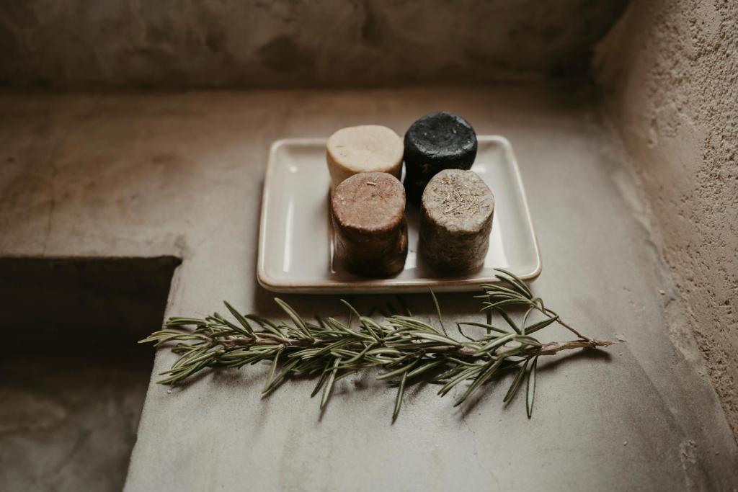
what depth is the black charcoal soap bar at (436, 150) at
392 mm or so.
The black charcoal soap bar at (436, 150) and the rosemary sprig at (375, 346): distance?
About 104 mm, straight-line.
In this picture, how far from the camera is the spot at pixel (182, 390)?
Approximately 369 mm.
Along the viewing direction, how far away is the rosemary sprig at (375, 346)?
Close to 362 mm.
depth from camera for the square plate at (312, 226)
Depth: 416 mm.
